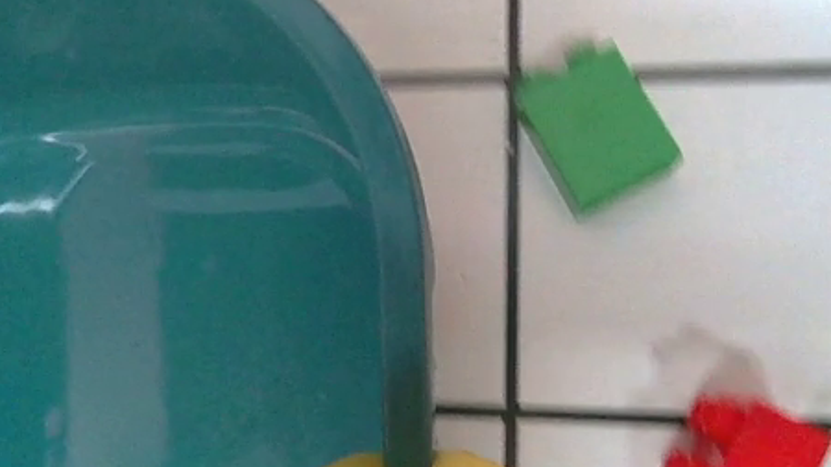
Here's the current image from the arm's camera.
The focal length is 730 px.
Would the green brick located at (599, 124) mostly fit inside a crop of the image's right half?
yes
Would the green brick located at (599, 124) survive a crop that discards the left half of the image?
yes
